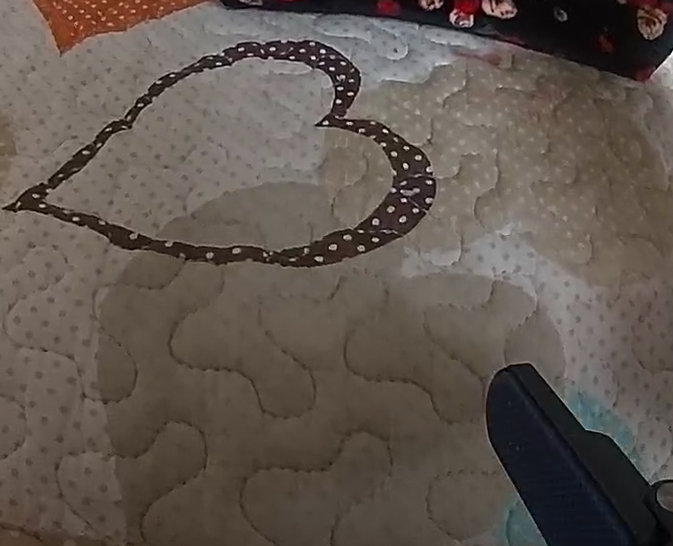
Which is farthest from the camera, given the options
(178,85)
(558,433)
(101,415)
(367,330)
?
(178,85)

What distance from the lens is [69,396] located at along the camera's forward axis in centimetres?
13.8

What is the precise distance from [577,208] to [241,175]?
112 mm

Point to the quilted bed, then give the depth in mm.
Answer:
[259,380], 149 mm

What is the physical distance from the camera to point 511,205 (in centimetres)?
18.8

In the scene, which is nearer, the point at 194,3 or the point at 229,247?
the point at 229,247

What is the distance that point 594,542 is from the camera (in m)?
0.08

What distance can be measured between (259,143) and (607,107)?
142mm

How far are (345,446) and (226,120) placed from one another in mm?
114

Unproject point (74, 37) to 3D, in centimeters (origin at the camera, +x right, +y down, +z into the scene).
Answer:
(-10.4, -9.4, 21.1)

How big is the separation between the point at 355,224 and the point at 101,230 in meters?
0.07

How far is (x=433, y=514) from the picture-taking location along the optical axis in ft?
0.46

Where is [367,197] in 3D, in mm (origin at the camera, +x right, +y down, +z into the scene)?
(10, -23, 183)

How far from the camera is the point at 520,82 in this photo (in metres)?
0.22

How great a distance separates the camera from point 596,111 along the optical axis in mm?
219

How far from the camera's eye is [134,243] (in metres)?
0.16

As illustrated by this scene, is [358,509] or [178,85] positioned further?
[178,85]

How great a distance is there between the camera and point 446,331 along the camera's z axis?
0.16 meters
